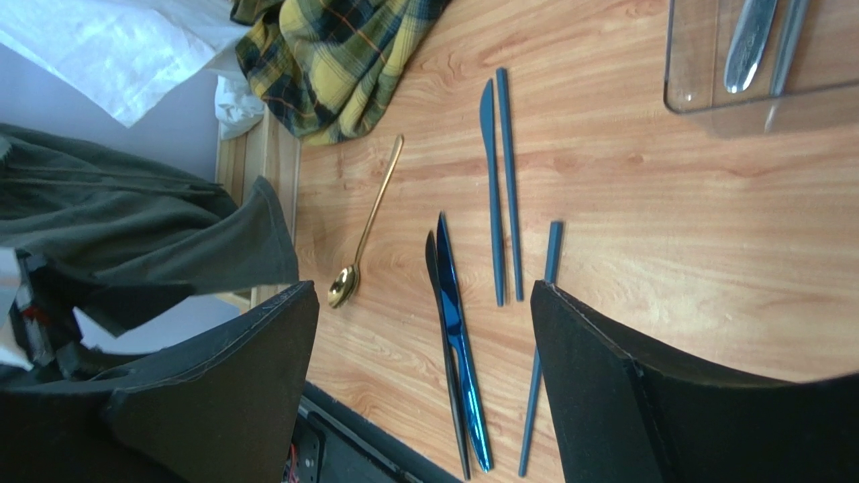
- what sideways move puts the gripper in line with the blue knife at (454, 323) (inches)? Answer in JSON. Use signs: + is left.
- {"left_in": -1.1}
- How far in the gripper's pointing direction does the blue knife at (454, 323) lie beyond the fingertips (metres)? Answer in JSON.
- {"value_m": 0.100}
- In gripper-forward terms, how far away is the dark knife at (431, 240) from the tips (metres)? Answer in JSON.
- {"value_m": 0.177}
